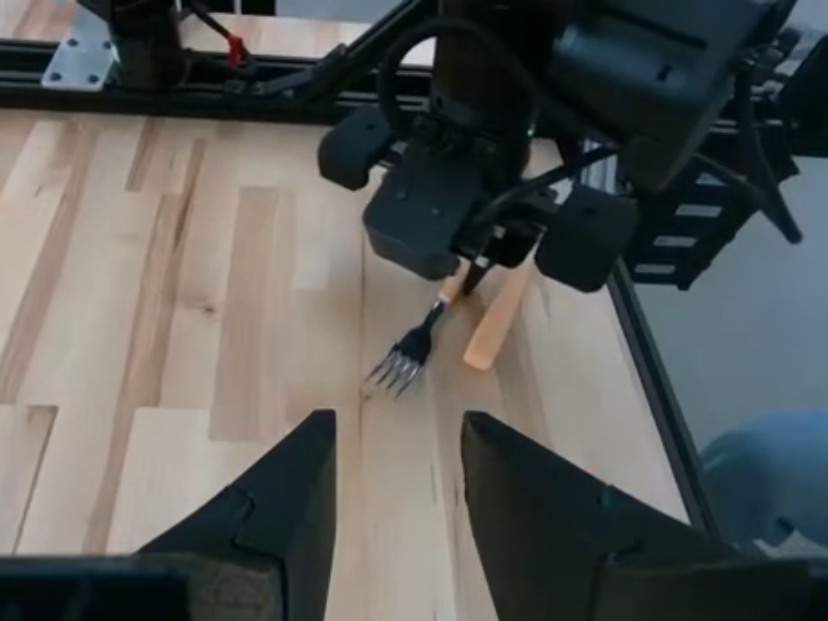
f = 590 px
Input: How far does the TCP still need to travel forward to reach the level of the fork @ (402, 360)?
a: 25 cm
b: 46 cm
c: 14 cm
d: 84 cm
Output: a
